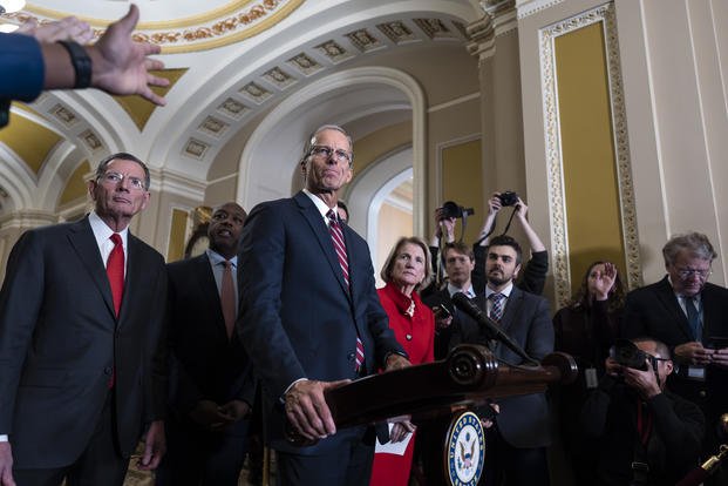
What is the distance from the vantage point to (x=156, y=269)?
192 cm

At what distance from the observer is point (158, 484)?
80.4 inches

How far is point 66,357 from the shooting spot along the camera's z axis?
1.58 m

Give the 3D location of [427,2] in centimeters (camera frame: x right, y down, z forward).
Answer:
(61, -232, 569)

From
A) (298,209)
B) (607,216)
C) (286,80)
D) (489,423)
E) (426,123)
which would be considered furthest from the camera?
(286,80)

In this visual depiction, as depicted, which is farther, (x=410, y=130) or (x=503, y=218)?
(x=410, y=130)

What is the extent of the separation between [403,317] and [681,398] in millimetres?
1053

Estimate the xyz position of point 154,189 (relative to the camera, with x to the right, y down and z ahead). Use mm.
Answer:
(-2814, -715, 7879)

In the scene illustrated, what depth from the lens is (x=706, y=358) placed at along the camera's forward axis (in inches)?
84.8

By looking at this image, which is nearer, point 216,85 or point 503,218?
point 503,218

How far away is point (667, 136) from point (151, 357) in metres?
2.85

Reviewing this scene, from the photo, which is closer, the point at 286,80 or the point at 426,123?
the point at 426,123

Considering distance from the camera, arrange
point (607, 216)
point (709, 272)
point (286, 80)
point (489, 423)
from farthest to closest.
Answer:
point (286, 80)
point (607, 216)
point (709, 272)
point (489, 423)

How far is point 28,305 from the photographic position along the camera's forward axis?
5.17 ft

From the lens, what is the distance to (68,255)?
167cm

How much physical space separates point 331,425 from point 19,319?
0.98m

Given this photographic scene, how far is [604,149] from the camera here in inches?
134

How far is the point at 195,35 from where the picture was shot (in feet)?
23.0

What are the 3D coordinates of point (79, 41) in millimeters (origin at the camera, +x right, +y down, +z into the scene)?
(-462, -326, 953)

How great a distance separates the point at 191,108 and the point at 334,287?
264 inches

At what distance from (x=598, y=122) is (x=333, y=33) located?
372cm

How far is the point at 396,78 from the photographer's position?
6531mm

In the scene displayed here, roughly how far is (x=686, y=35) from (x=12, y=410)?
361cm
